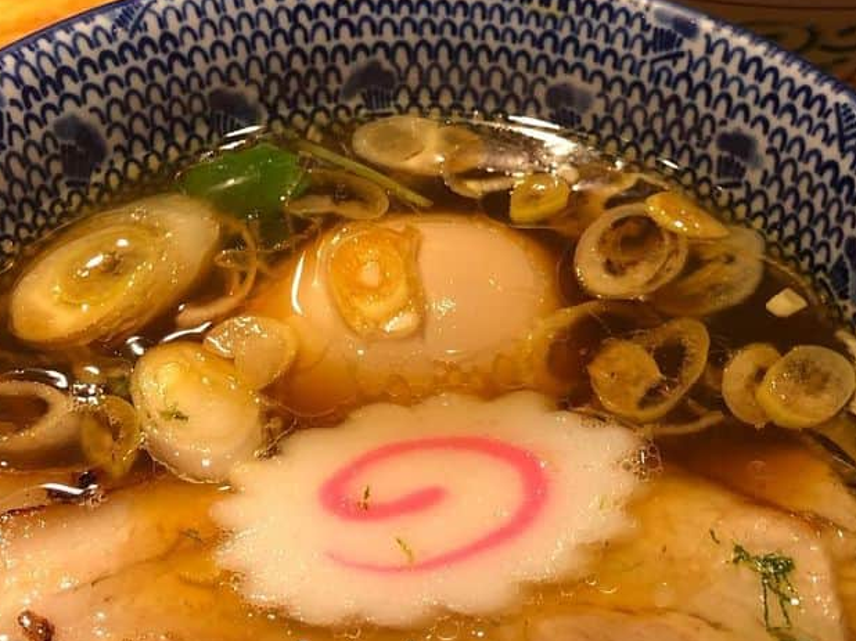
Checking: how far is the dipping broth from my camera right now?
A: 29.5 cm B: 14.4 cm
A
